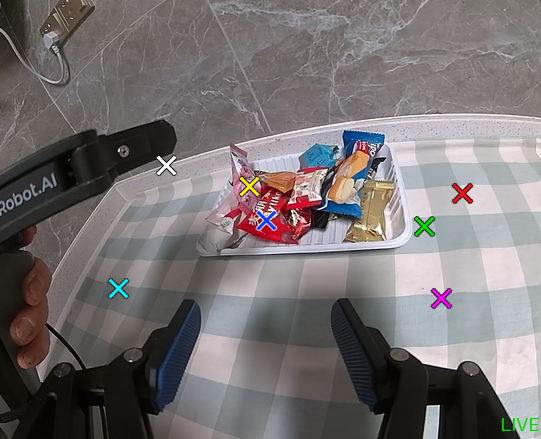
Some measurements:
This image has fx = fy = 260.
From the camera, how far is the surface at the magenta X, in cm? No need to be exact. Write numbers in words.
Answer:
Twenty-one centimetres
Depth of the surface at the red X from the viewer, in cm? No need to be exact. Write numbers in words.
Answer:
Twenty-eight centimetres
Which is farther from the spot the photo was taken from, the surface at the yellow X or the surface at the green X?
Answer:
The surface at the yellow X
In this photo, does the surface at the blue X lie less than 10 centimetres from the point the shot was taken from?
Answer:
No
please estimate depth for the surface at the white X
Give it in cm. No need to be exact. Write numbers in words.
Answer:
Fifty-three centimetres
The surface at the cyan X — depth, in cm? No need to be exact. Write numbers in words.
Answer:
Thirty-nine centimetres
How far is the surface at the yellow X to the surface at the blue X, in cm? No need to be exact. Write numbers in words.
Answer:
Six centimetres
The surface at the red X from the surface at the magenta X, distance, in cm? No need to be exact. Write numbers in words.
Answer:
Fifteen centimetres
